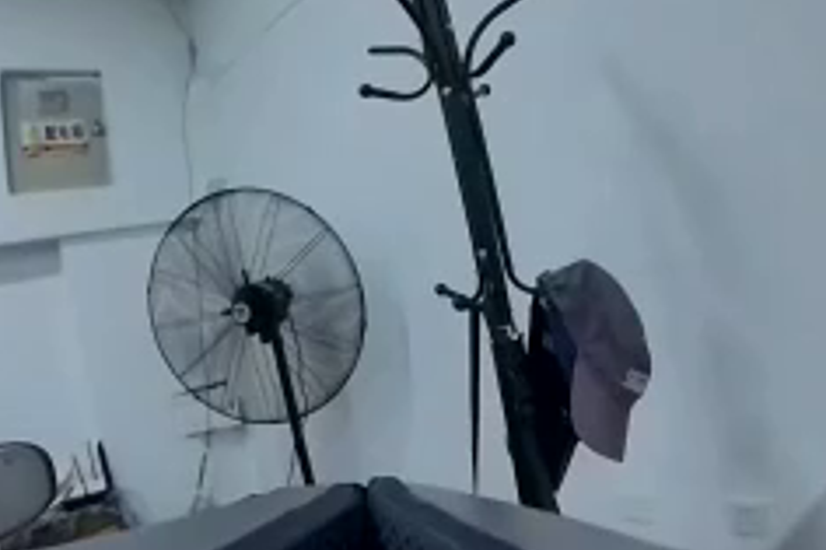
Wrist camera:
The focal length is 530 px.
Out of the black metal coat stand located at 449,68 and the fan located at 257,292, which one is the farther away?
That's the fan.
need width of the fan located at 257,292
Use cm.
81.6 cm or so.
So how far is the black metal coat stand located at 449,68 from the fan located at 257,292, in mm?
Around 1254 mm.
